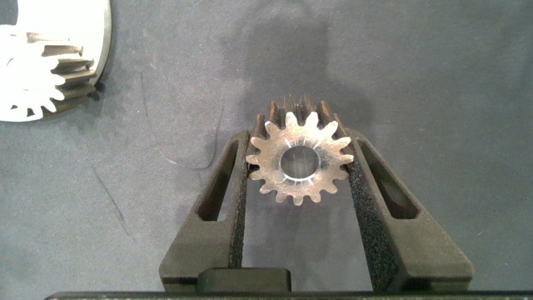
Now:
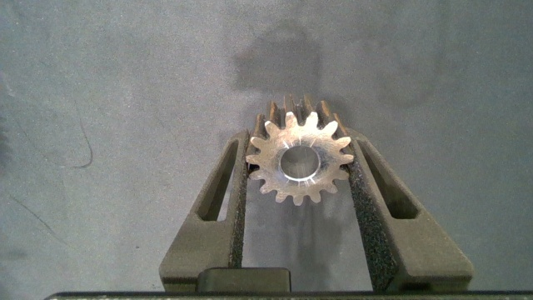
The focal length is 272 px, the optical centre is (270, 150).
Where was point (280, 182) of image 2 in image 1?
moved
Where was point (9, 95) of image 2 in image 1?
[150, 66]
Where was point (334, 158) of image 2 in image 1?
moved
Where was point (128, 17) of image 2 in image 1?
[335, 32]
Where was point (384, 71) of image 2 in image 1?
out of view
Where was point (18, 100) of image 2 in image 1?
[157, 75]
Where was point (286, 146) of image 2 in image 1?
moved
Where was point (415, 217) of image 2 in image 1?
on the gripper
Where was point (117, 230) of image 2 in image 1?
hidden
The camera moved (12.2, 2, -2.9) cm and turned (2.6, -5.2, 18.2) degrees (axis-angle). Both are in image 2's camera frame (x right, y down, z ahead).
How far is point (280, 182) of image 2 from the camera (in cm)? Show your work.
In image 1: it moved, so can't triangulate
Depth ≈ 11.0 cm
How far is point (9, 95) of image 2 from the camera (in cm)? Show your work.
In image 1: (150, 66)
Lens distortion: small
Corrected for the turn = (150, 66) rotated by (-2.6, 5.2, -18.2) degrees = (162, 118)
Parallax in x = 162 - 9 = 153 px
Pixels from centre = 162 - 270 = -108 px
Depth = (focal length × move right - pixels from centre × move ahead) / parallax = (272 × 12.2 - (-108) × (-2.9)) / 153 = (3318.4 - 313.2) / 153 = 3005.2 / 153 = 19.6 cm
